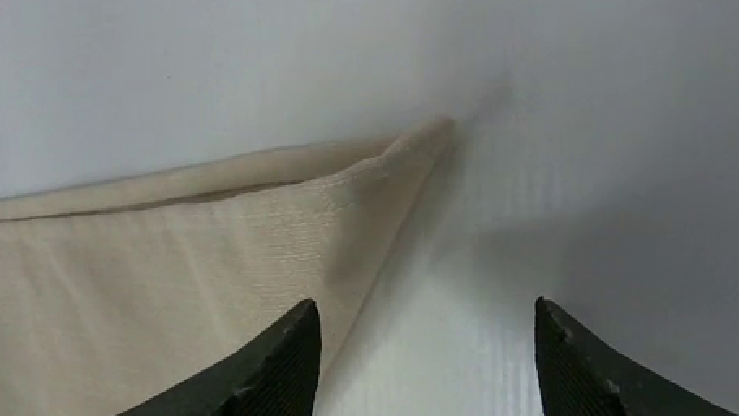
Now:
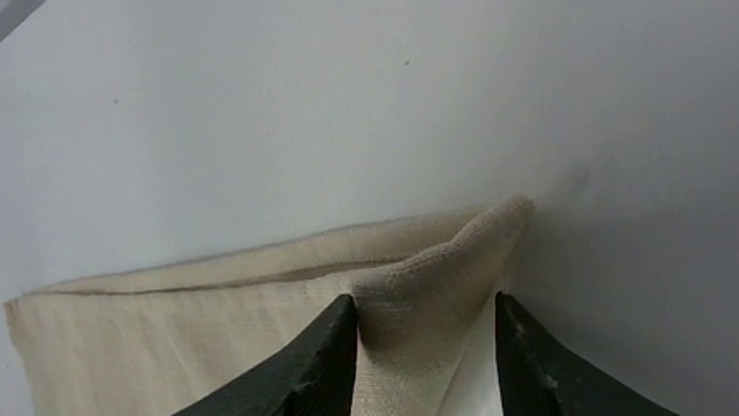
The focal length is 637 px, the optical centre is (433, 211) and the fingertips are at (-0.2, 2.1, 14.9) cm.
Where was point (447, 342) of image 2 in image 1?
[373, 252]
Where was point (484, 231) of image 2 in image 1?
[412, 147]
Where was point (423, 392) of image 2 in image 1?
[346, 301]
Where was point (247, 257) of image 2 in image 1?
[157, 179]
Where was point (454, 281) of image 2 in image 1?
[384, 191]
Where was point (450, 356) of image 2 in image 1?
[370, 262]
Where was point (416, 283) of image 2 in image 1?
[341, 197]
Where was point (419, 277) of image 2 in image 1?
[344, 191]
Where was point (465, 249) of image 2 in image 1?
[394, 164]
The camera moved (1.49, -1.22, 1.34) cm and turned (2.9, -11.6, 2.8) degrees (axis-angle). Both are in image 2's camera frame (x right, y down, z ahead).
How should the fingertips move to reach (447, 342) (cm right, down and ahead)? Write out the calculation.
Same point in image 1: (373, 252)
Lens distortion: small
Without the rotation = (373, 252) rotated by (-2.9, 11.6, -2.8) degrees = (505, 284)
Disparity in x = 505 - 447 = 58 px
Pixels from centre = 505 - 433 = 72 px
Depth = (focal length * move right - pixels from centre * move ahead) / disparity = (637 * 1.49 - 72 * 1.34) / 58 = (949.13 - 96.48) / 58 = 852.65 / 58 = 14.7 cm
Right of the camera = (x - centre x) * depth / focal length = (447 - 433) * 14.7 / 637 = 0.3 cm
Down from the camera = (y - centre y) * depth / focal length = (342 - 211) * 14.7 / 637 = 3.0 cm
Offset = (right, down, depth) - fingertips = (0.3, 3.0, 14.7) - (-0.2, 2.1, 14.9) = (0.5, 0.9, -0.2) cm
Between the fingers? yes
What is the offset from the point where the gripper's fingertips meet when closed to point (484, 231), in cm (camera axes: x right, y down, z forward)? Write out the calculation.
Same point in image 1: (412, 147)
Lens distortion: small
Without the rotation = (412, 147) rotated by (-2.9, 11.6, -2.8) degrees = (539, 177)
Disparity in x = 539 - 484 = 55 px
Pixels from centre = 539 - 433 = 106 px
Depth = (focal length * move right - pixels from centre * move ahead) / disparity = (637 * 1.49 - 106 * 1.34) / 55 = (949.13 - 142.04) / 55 = 807.09 / 55 = 14.7 cm
Right of the camera = (x - centre x) * depth / focal length = (484 - 433) * 14.7 / 637 = 1.2 cm
Down from the camera = (y - centre y) * depth / focal length = (231 - 211) * 14.7 / 637 = 0.5 cm
Offset = (right, down, depth) - fingertips = (1.2, 0.5, 14.7) - (-0.2, 2.1, 14.9) = (1.4, -1.6, -0.2) cm
Between the fingers? maybe
